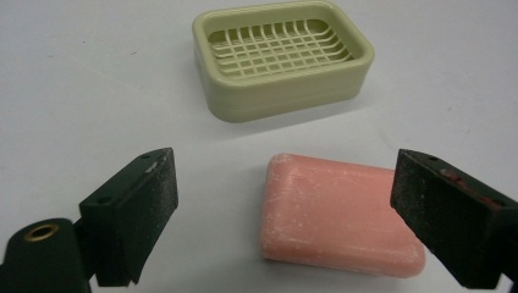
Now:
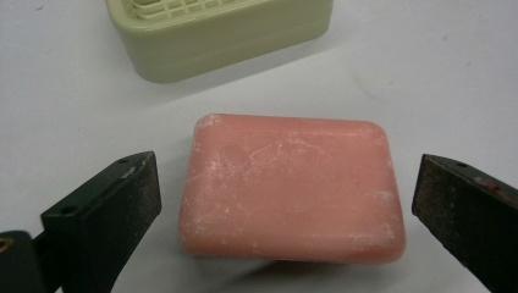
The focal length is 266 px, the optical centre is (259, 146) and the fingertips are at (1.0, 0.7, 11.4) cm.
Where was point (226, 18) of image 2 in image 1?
[288, 82]
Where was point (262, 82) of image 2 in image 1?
[309, 130]
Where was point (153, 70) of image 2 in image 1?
[228, 112]
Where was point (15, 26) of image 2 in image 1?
[115, 65]
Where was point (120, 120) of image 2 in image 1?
[198, 148]
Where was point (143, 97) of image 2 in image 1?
[215, 131]
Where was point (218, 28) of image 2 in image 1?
[280, 88]
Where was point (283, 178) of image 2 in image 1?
[339, 205]
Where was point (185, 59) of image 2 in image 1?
[252, 107]
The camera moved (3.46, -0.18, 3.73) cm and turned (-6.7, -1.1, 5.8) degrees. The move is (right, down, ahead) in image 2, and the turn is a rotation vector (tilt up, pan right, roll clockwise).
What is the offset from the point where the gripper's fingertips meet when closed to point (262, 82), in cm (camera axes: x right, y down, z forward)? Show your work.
Same point in image 1: (309, 130)
Lens distortion: small
Without the rotation = (309, 130) rotated by (6.7, 1.1, -5.8) degrees = (312, 93)
Disparity in x = 312 - 262 = 50 px
Pixels from centre = 312 - 259 = 53 px
Depth = (focal length × move right - pixels from centre × move ahead) / disparity = (266 × 3.46 - 53 × 3.73) / 50 = (920.36 - 197.69) / 50 = 722.67 / 50 = 14.5 cm
Right of the camera = (x - centre x) × depth / focal length = (262 - 259) × 14.5 / 266 = 0.2 cm
Down from the camera = (y - centre y) × depth / focal length = (82 - 146) × 14.5 / 266 = -3.5 cm
Offset = (right, down, depth) - fingertips = (0.2, -3.5, 14.5) - (1.0, 0.7, 11.4) = (-0.8, -4.2, 3.1) cm
Is that point where the fingertips would close? no
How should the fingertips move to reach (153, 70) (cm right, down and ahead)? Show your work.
Same point in image 1: (228, 112)
Lens distortion: small
Without the rotation = (228, 112) rotated by (6.7, 1.1, -5.8) degrees = (228, 83)
Disparity in x = 228 - 153 = 75 px
Pixels from centre = 228 - 259 = -31 px
Depth = (focal length × move right - pixels from centre × move ahead) / disparity = (266 × 3.46 - (-31) × 3.73) / 75 = (920.36 - (-115.63)) / 75 = 1035.99 / 75 = 13.8 cm
Right of the camera = (x - centre x) × depth / focal length = (153 - 259) × 13.8 / 266 = -5.5 cm
Down from the camera = (y - centre y) × depth / focal length = (70 - 146) × 13.8 / 266 = -3.9 cm
Offset = (right, down, depth) - fingertips = (-5.5, -3.9, 13.8) - (1.0, 0.7, 11.4) = (-6.5, -4.6, 2.4) cm
Is that point where the fingertips would close? no
